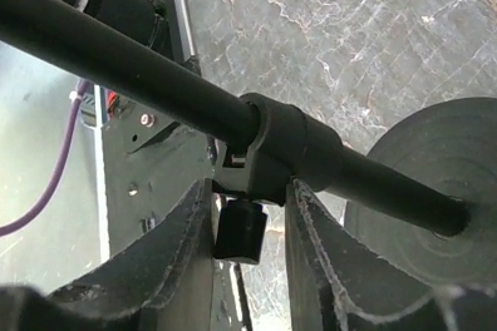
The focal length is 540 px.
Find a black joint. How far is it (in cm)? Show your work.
Pixel: (241, 218)
Edges: (235, 260), (246, 201)
Size in pixels = √((246 - 235)² + (260 - 201)²) = 60 px
True size ≈ 1.5 cm
Distance = focal length · true size / size in pixels = 540 · 1.5 / 60 = 13.5 cm
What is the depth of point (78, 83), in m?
0.51
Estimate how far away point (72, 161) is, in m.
0.49
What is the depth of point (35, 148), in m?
0.55
